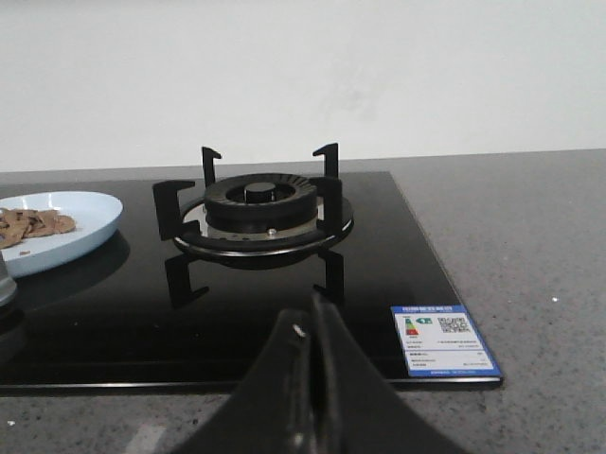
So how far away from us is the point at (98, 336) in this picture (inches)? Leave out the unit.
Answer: 11.4
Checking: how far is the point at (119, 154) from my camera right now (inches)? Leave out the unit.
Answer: 28.9
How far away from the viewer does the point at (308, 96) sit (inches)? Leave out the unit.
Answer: 27.1
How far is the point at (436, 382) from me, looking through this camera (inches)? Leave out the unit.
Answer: 9.4
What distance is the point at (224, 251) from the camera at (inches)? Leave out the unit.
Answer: 15.4
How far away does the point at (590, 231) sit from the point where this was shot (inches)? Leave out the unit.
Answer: 16.7
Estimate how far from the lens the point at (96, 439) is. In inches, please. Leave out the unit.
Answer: 8.7
